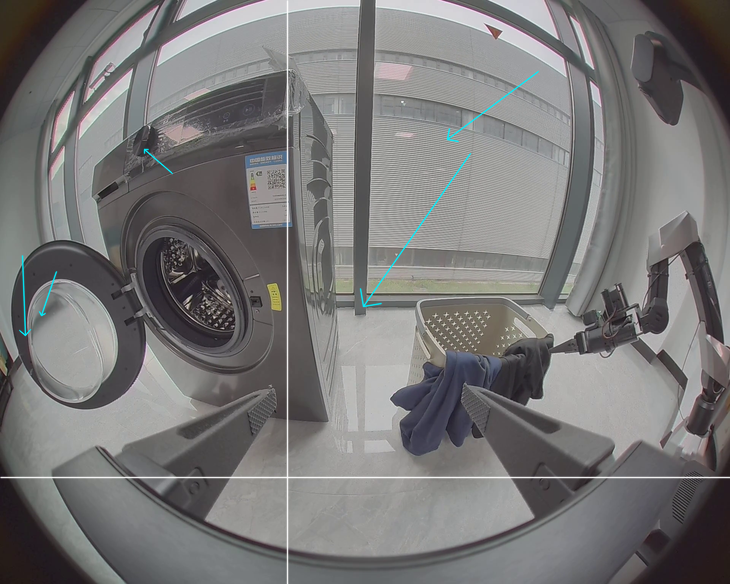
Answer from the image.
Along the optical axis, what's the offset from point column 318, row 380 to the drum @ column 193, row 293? ~121 millimeters
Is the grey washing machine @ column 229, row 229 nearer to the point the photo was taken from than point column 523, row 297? yes
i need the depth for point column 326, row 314 ~539 millimeters
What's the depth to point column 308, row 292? ~356 millimeters
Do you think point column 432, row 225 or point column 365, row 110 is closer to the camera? point column 365, row 110
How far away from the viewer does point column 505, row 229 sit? ~1086 millimeters
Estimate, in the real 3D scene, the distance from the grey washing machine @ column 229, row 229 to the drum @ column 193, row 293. ~504 millimeters
